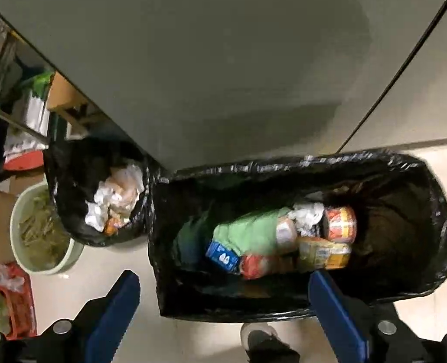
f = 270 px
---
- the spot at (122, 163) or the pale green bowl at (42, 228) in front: spot at (122, 163)
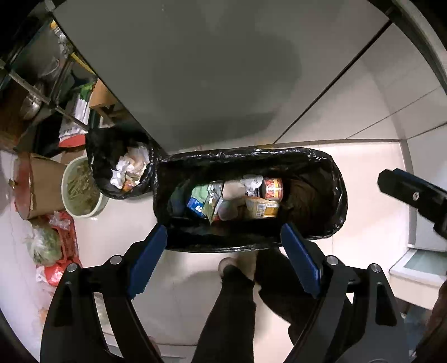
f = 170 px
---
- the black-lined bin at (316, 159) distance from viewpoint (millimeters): 351
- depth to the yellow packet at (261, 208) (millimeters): 642
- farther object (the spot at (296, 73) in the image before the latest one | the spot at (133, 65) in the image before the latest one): spot at (296, 73) in the image before the latest one
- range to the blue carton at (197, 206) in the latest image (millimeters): 602
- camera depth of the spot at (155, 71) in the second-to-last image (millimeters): 251
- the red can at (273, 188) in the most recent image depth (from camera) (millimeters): 626
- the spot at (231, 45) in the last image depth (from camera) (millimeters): 164
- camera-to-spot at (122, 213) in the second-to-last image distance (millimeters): 617
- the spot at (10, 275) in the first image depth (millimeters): 666
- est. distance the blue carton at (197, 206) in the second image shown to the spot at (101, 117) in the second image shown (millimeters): 663
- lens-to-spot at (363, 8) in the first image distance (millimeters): 184
